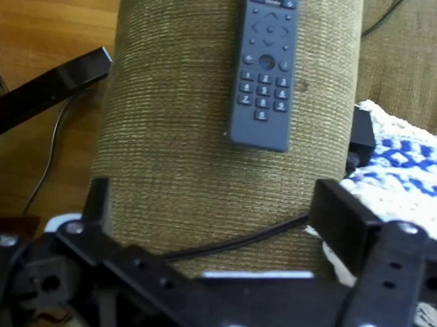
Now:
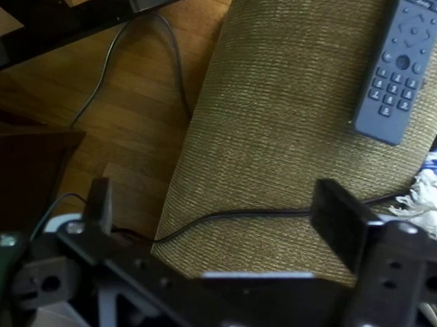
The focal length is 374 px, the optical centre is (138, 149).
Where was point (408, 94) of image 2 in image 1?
[282, 94]
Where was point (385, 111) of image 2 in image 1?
[261, 115]
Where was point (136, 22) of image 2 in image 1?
[78, 100]
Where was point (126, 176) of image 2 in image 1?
hidden
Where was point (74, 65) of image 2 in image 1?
[20, 151]
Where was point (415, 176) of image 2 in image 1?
hidden
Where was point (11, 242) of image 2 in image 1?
on the gripper
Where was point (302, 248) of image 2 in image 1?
hidden
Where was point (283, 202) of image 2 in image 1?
[181, 242]
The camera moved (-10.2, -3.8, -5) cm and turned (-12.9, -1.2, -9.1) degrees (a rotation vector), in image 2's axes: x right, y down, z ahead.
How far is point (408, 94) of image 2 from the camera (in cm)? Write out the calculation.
Match in image 1: (282, 94)
Lens distortion: small
Without the rotation = (282, 94) rotated by (12.9, 1.2, 9.1) degrees = (313, 29)
Shift in x = 313 - 408 = -95 px
Pixels from centre = 313 - 138 = 175 px
Depth = (focal length * move right - pixels from centre * move ahead) / shift = (374 * (-10.2) - 175 * (-5)) / (-95) = (-3814.8 - (-875)) / (-95) = -2939.8 / (-95) = 30.9 cm
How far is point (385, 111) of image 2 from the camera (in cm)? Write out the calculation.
Match in image 1: (261, 115)
Lens distortion: small
Without the rotation = (261, 115) rotated by (12.9, 1.2, 9.1) degrees = (286, 49)
Shift in x = 286 - 385 = -99 px
Pixels from centre = 286 - 138 = 148 px
Depth = (focal length * move right - pixels from centre * move ahead) / shift = (374 * (-10.2) - 148 * (-5)) / (-99) = (-3814.8 - (-740)) / (-99) = -3074.8 / (-99) = 31.1 cm
